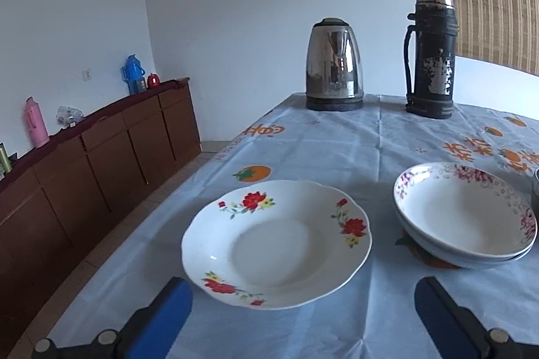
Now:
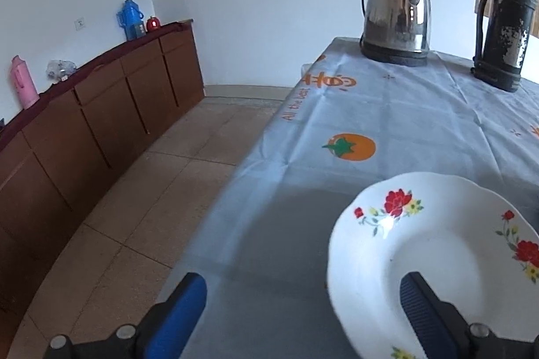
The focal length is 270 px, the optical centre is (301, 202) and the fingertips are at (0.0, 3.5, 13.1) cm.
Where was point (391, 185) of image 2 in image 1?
[251, 189]
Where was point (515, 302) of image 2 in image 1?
[331, 264]
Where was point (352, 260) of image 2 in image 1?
[207, 230]
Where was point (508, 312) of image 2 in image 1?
[321, 271]
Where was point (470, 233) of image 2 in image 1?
[310, 220]
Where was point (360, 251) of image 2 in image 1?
[216, 228]
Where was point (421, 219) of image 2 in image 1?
[272, 211]
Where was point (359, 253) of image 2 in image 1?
[215, 229]
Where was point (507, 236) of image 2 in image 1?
[338, 217]
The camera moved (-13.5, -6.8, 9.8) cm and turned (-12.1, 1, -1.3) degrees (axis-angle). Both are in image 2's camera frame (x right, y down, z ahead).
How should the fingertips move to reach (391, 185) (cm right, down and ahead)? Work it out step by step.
In image 1: (251, 189)
Lens distortion: small
With the camera's turn undone = (251, 189) rotated by (12.1, -1, 1.3) degrees = (245, 129)
Shift in x = 245 - 391 = -146 px
Pixels from centre = 245 - 301 = -56 px
Depth = (focal length * move right - pixels from centre * move ahead) / shift = (270 * (-13.5) - (-56) * 9.8) / (-146) = (-3645 - (-548.8)) / (-146) = -3096.2 / (-146) = 21.2 cm
Right of the camera ≈ 7.3 cm
Down from the camera ≈ -1.4 cm
From the fingertips = (right, down, depth) - fingertips = (7.3, -1.4, 21.2) - (0.0, 3.5, 13.1) = (7.3, -4.9, 8.1) cm
Between the fingers? no
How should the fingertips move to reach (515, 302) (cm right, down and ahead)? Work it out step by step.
In image 1: (331, 264)
Lens distortion: too large to triangulate
Depth by eye ≈ 14.1 cm
Right of the camera ≈ 15.8 cm
Down from the camera ≈ 7.3 cm
From the fingertips = (right, down, depth) - fingertips = (15.8, 7.3, 14.1) - (0.0, 3.5, 13.1) = (15.8, 3.8, 1.0) cm
Between the fingers? no
